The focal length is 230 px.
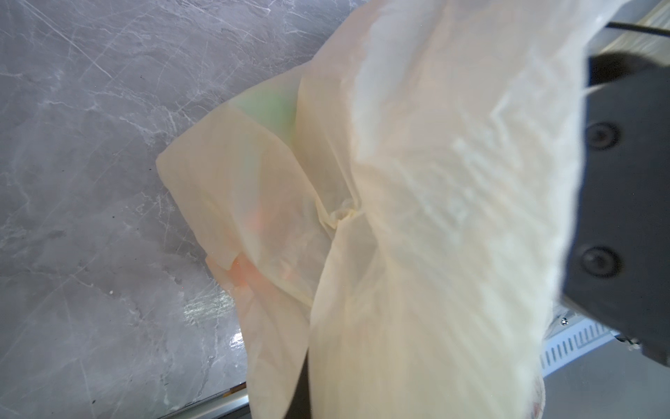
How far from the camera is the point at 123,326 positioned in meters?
0.211

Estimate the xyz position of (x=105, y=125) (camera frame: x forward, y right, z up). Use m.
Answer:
(0.218, -0.206, 0.069)

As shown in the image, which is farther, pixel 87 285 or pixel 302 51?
pixel 302 51

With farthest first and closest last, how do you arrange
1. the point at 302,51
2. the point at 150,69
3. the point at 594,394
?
the point at 594,394 → the point at 302,51 → the point at 150,69

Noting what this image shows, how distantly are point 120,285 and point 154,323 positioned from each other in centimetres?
4.4

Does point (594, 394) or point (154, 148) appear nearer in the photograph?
point (154, 148)

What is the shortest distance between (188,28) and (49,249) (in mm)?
230

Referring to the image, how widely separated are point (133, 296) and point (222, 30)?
0.860 feet

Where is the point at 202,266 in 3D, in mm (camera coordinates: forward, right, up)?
(228, -121, -55)

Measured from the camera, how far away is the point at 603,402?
1.111 feet

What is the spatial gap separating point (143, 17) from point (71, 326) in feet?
0.907

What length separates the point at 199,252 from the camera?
0.229m

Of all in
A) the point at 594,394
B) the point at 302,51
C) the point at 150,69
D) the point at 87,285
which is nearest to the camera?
the point at 87,285

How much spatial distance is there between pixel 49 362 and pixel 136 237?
4.46 inches

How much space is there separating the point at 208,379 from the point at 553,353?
0.439 metres

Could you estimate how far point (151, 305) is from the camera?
0.217 metres

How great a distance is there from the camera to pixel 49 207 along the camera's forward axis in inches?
8.04

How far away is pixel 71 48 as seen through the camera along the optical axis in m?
0.216

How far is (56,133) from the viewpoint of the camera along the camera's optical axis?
0.209 m

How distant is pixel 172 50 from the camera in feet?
0.774

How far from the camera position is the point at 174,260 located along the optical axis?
0.223 meters

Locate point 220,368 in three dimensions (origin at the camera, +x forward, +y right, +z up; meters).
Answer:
(0.226, -0.103, -0.147)

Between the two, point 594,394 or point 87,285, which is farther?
point 594,394
